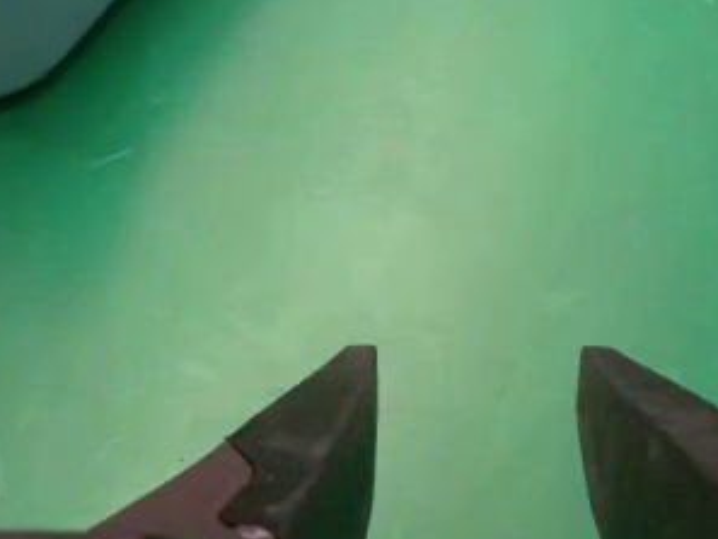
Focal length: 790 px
> From where this photo was taken, how far away is pixel <649, 474>?
[1] 3 inches [2] 2 inches
[1]
> What is the depth value of pixel <228, 151>?
[1] 11 inches [2] 18 inches
[1]
> camera to pixel <320, 288> distance pls
[1] 2 inches [2] 5 inches [3] 10 inches [4] 22 inches
[3]
> Compute the depth of pixel <591, 298> in camera coordinates.
[1] 22 inches [2] 5 inches [3] 3 inches [4] 11 inches
[4]
> I'd like the distance from the camera to pixel <608, 93>.
[1] 8 inches [2] 12 inches
[2]
> From where this photo was taken, how far away is pixel <284, 146>?
[1] 17 inches [2] 11 inches
[2]
> How far from pixel <320, 288> is pixel <284, 146>?
[1] 2 inches [2] 6 inches [3] 10 inches [4] 4 inches
[1]
